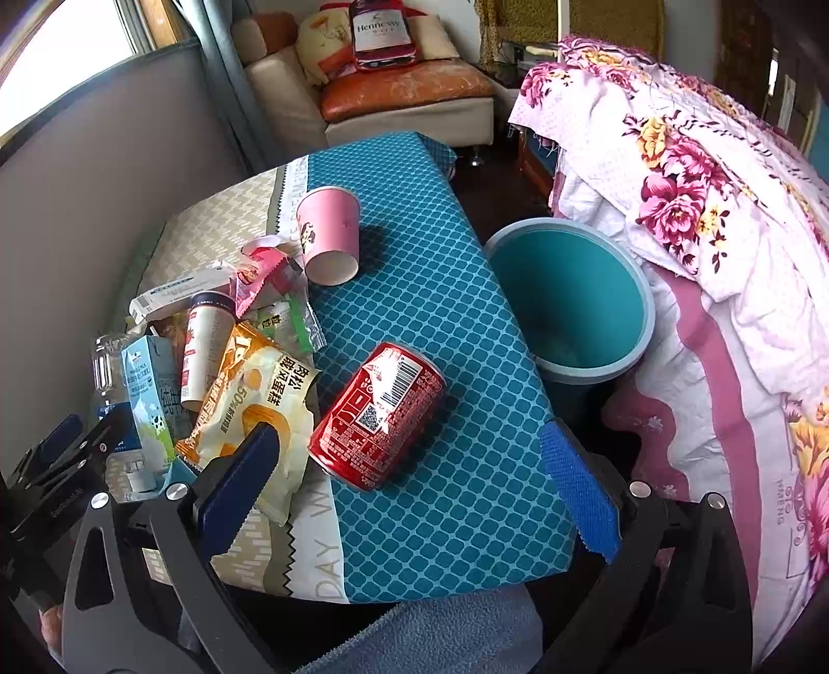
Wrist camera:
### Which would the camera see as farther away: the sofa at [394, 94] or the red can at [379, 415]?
the sofa

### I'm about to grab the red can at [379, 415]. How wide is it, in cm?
~6.1 cm

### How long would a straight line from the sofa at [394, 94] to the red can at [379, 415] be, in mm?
~1150 mm

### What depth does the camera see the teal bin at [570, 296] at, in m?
~0.477 m

